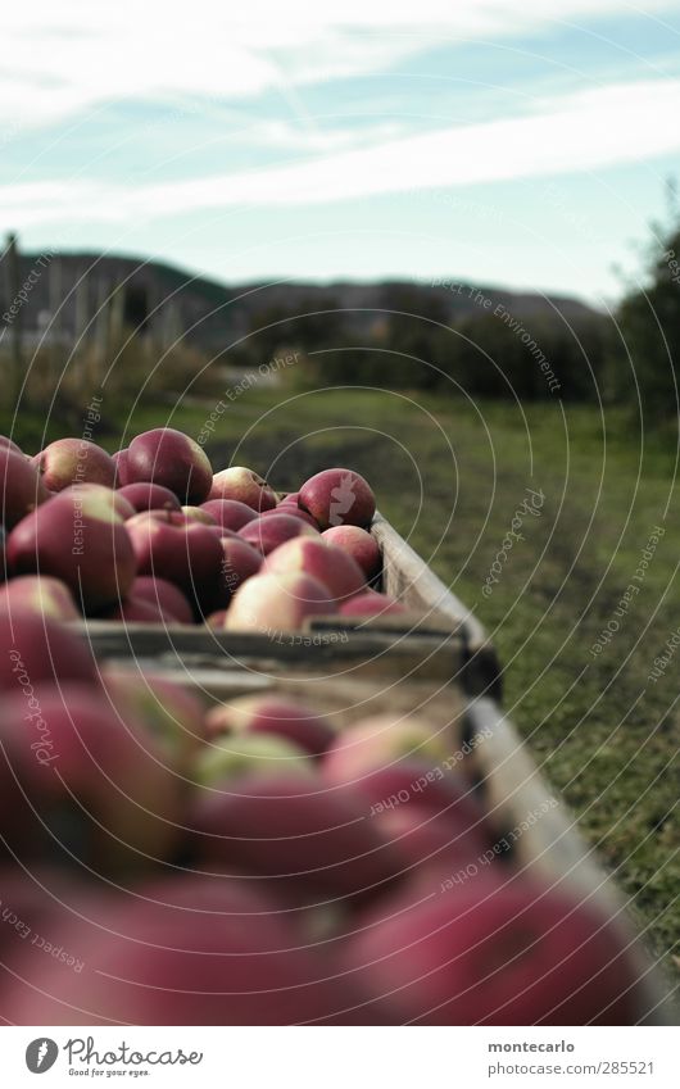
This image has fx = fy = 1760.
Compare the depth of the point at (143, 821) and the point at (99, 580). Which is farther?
The point at (99, 580)

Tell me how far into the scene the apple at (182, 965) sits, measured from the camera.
17.4in

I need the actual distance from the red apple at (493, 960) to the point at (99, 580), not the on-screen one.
10.3in

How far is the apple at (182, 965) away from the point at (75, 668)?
4.9in

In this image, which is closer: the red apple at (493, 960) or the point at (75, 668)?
The red apple at (493, 960)

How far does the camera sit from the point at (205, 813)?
19.8in

